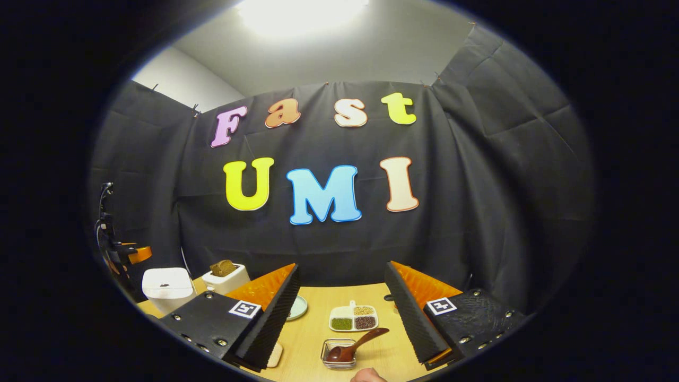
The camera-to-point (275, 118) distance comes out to 0.90 meters.
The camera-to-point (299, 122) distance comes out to 0.90 meters.
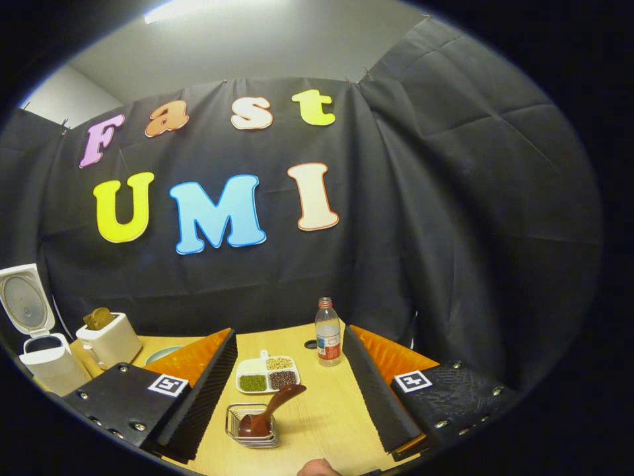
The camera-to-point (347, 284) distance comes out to 0.87 meters.
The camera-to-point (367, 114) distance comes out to 0.88 meters.
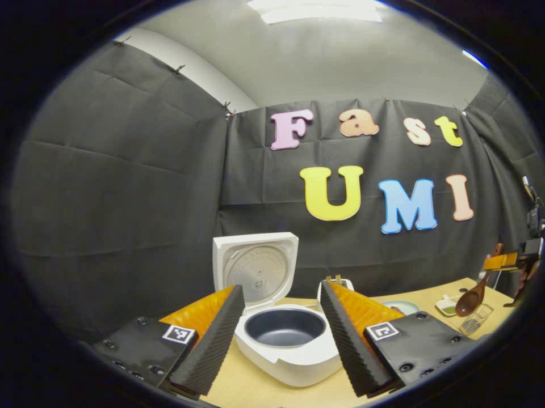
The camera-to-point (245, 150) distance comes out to 1.20 meters.
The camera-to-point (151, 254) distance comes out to 0.67 meters.
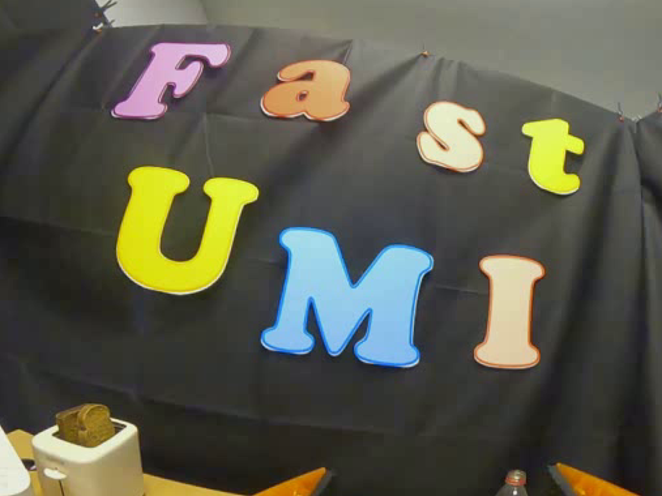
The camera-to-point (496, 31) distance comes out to 2.03 meters.
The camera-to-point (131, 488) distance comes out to 0.58 meters.
